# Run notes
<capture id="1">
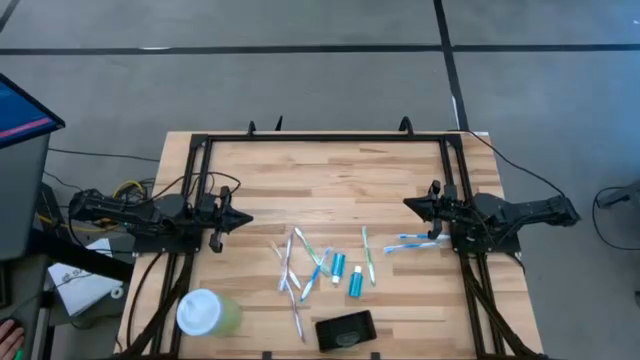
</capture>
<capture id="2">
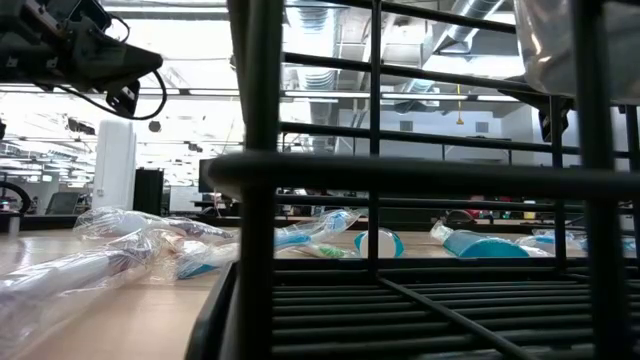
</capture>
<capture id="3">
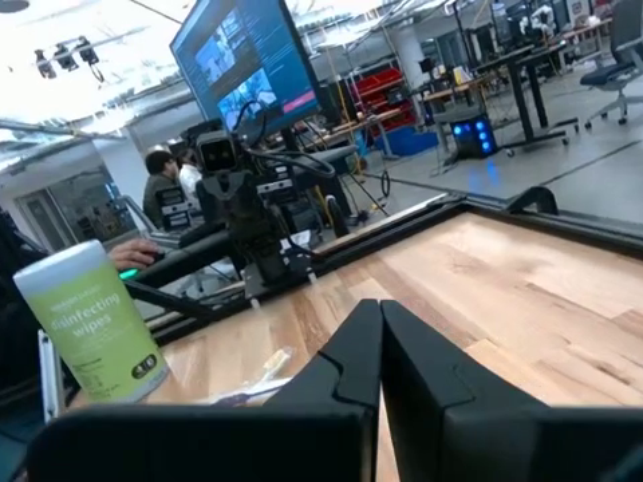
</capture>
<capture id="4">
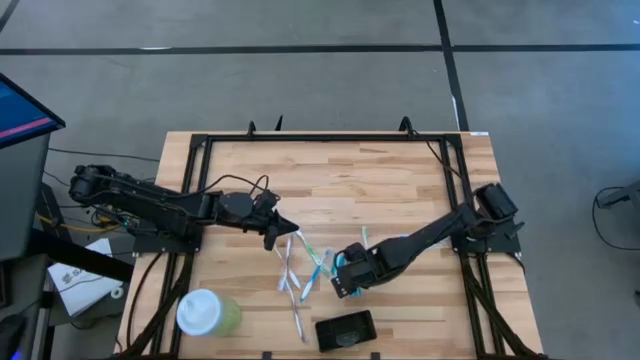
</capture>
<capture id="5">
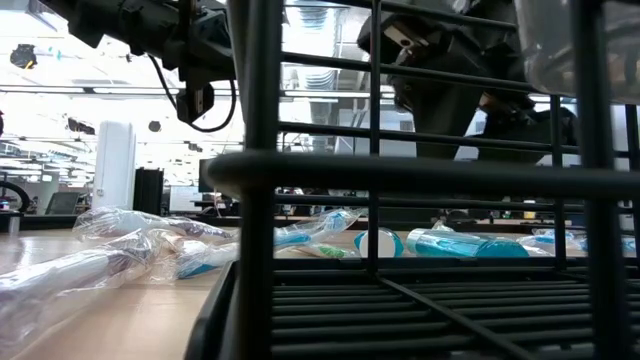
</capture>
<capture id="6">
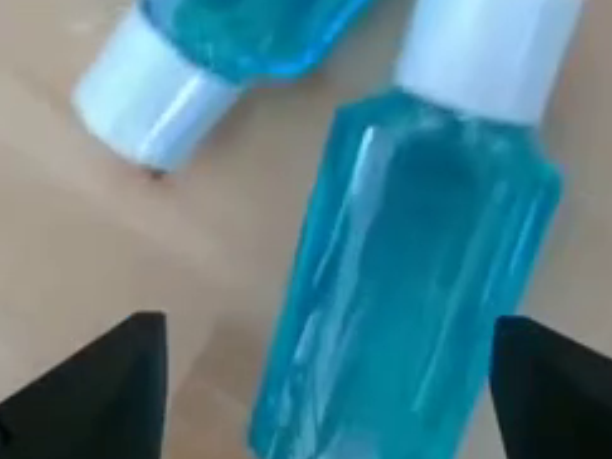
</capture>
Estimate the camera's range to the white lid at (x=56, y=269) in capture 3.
About 0.54 m
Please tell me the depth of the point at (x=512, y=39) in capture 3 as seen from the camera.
About 4.66 m
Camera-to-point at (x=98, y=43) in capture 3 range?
About 4.64 m
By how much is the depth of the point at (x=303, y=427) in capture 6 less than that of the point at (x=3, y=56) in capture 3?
4.32 m
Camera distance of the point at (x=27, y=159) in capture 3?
About 4.61 m
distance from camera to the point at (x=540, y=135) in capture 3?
About 4.47 m
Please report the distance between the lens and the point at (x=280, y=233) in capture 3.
About 0.76 m
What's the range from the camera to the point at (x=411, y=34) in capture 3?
About 5.35 m
